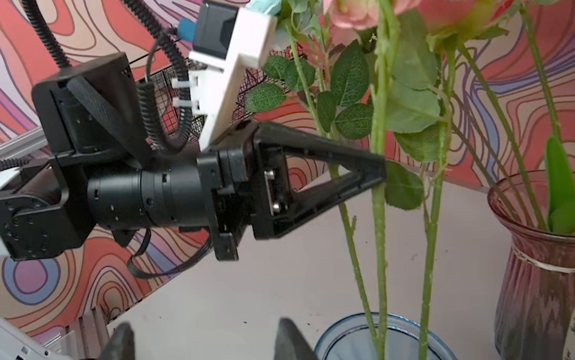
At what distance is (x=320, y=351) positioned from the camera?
1.033 feet

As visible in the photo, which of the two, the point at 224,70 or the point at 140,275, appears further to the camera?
the point at 140,275

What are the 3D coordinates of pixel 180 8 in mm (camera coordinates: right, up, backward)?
(-217, 329, -664)

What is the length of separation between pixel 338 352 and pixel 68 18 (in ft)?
2.045

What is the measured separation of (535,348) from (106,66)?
49.0cm

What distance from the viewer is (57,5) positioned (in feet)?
1.714

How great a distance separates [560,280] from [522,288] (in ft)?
0.127

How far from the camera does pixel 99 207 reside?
0.798ft

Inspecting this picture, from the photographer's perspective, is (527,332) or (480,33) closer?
(480,33)

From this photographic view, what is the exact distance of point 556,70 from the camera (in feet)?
2.098

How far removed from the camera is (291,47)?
0.333 meters

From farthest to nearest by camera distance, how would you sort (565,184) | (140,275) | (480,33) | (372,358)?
1. (140,275)
2. (565,184)
3. (372,358)
4. (480,33)

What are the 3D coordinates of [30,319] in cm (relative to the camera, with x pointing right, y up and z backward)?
(-51.5, -26.7, -64.1)

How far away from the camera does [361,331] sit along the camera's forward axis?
329mm

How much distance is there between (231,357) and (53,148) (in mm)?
457

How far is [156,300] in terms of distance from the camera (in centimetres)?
70.6

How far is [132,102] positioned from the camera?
0.736 feet

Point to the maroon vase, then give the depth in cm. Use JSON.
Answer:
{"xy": [556, 314], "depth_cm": 42.4}
